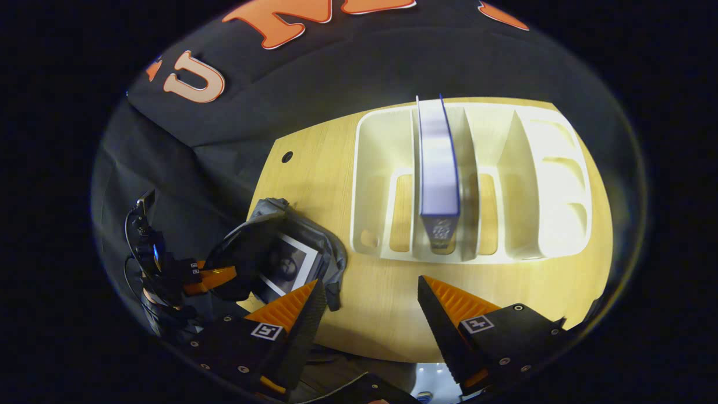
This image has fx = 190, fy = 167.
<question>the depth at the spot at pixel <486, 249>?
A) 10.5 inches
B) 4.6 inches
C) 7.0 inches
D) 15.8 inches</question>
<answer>A)</answer>
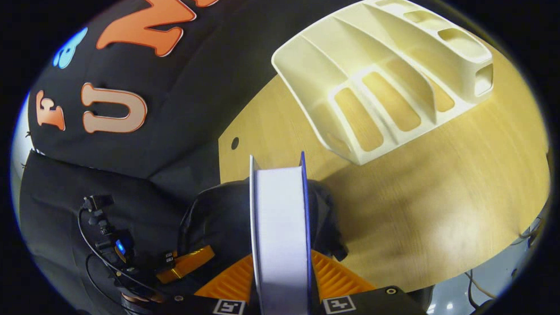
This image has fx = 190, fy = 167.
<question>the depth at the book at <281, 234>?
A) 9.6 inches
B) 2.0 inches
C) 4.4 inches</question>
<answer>C)</answer>
